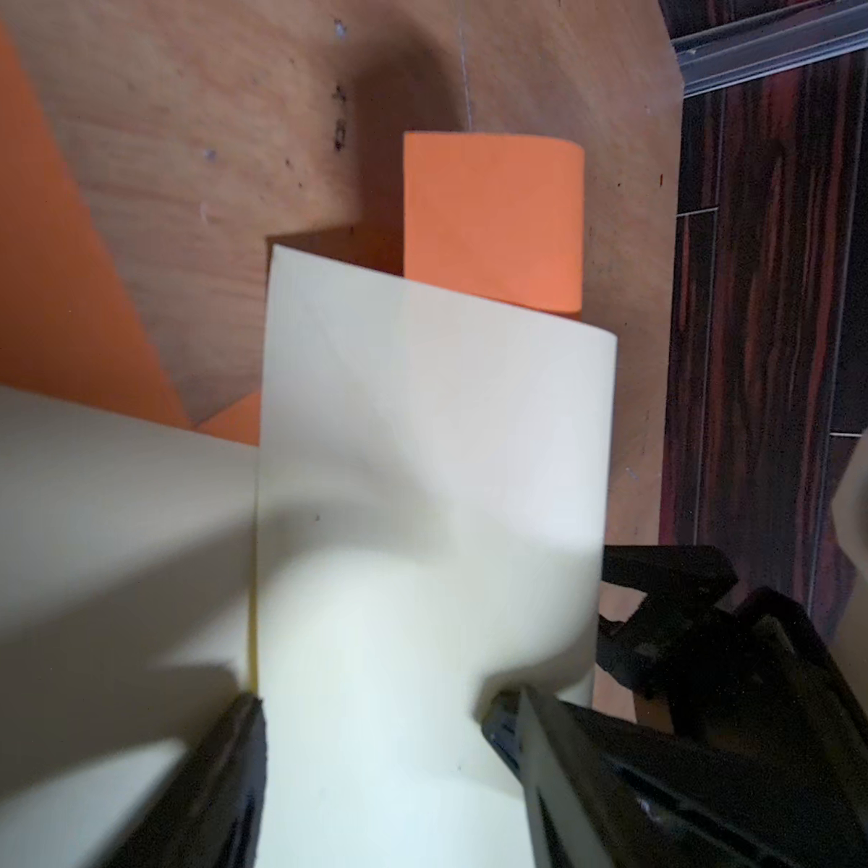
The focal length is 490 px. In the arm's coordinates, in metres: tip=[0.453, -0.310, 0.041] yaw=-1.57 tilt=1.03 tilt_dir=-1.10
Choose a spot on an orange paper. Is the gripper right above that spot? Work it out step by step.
Orange paper: pixel (495, 191)
Where the gripper would land: (354, 701)
Offset right in the image ~ 0.021 m
Offset up in the image ~ 0.097 m
Image right, in the arm's axes = (cos(yaw), sin(yaw)) = (cos(-1.57), sin(-1.57)) = (0.001, -1.000)
Image up, in the arm's axes = (-sin(yaw), cos(yaw)) = (1.000, 0.001)
Move = offset right * image right + offset up * image up = 0.021 * (0.001, -1.000) + 0.097 * (1.000, 0.001) = (0.097, -0.021) m
Goal = tip + move = (0.453, -0.310) + (0.097, -0.021) = (0.550, -0.331) m
Distance to move = sqrt(0.097**2 + (-0.021)**2) = 0.099 m
Lined up (within 0.02 m)? 0.099 >= 0.02, so no
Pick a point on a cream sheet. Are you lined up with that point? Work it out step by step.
Cream sheet: pixel (433, 468)
Where the gripper would land: (354, 701)
Offset right in the image ~ 0.015 m
Offset up in the image ~ 0.045 m
Image right, in the arm's axes = (cos(yaw), sin(yaw)) = (cos(-1.57), sin(-1.57)) = (0.001, -1.000)
Image up, in the arm's axes = (-sin(yaw), cos(yaw)) = (1.000, 0.001)
Move = offset right * image right + offset up * image up = 0.015 * (0.001, -1.000) + 0.045 * (1.000, 0.001) = (0.045, -0.015) m
Goal = tip + move = (0.453, -0.310) + (0.045, -0.015) = (0.498, -0.325) m
Distance to move = sqrt(0.045**2 + (-0.015)**2) = 0.047 m
Lined up (within 0.02 m)? 0.047 >= 0.02, so no
